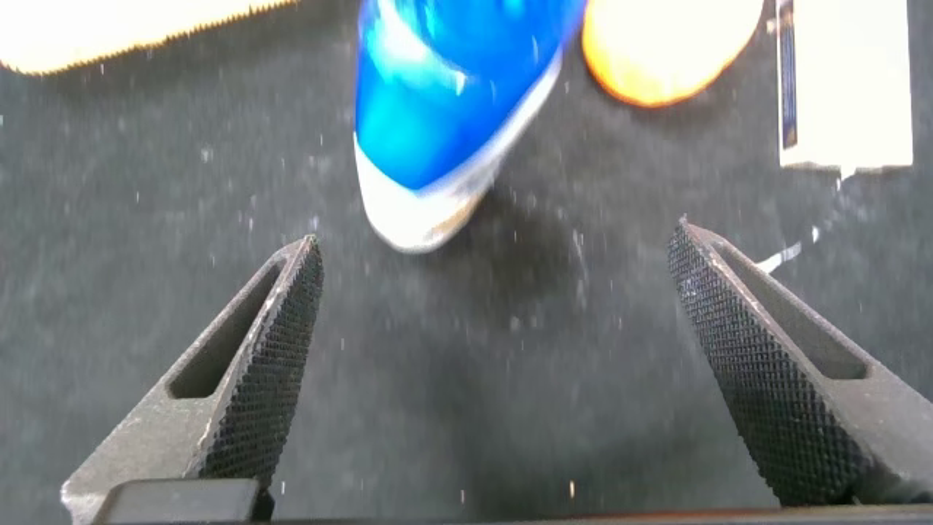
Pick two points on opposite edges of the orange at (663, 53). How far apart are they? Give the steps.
True size ≈ 7.0 cm
Edges: (583, 53), (738, 53)
Size in the image = 738 - 583 = 155 px
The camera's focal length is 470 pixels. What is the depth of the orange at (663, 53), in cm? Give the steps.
Distance from the camera = focal length × true size / size in the image = 470 × 7.0 / 155 = 21.2 cm
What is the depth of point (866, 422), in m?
0.068
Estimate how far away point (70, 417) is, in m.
0.214
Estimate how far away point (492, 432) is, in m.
0.232
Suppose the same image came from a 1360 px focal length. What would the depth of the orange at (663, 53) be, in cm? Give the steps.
Distance from the camera = focal length × true size / size in the image = 1360 × 7.0 / 155 = 61.4 cm
